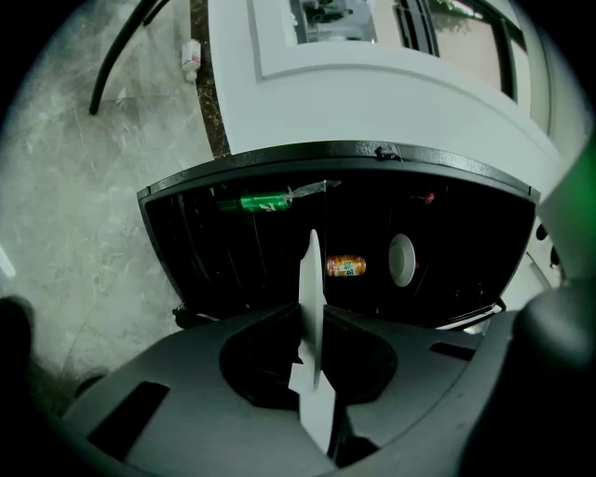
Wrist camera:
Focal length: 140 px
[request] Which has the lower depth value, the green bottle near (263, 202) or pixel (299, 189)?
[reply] Pixel (299, 189).
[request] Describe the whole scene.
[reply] A wide-angle view looks past a grey gripper body with a pale upright piece in its middle towards a black surface. A green item, an orange patterned can-like item and a white round dish lie on the black surface. Behind it are a white panelled wall and a grey marbled floor.
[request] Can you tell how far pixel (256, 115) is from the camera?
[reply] 387 millimetres.
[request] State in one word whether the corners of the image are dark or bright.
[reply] Dark
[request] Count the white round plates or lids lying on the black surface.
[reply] Just one
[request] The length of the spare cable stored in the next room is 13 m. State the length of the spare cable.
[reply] 13 m
